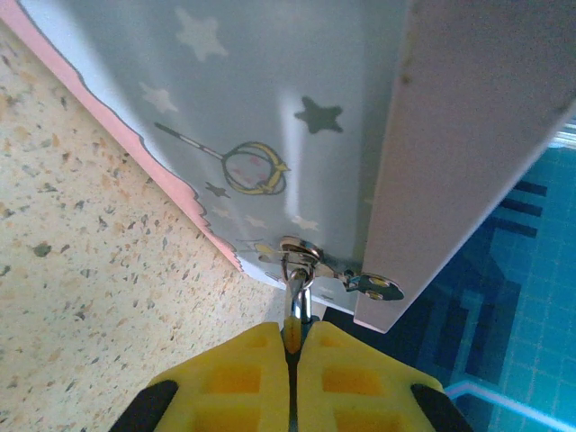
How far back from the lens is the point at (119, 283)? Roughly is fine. 10 cm
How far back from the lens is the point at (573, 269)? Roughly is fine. 60 cm
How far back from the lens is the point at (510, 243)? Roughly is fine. 64 cm
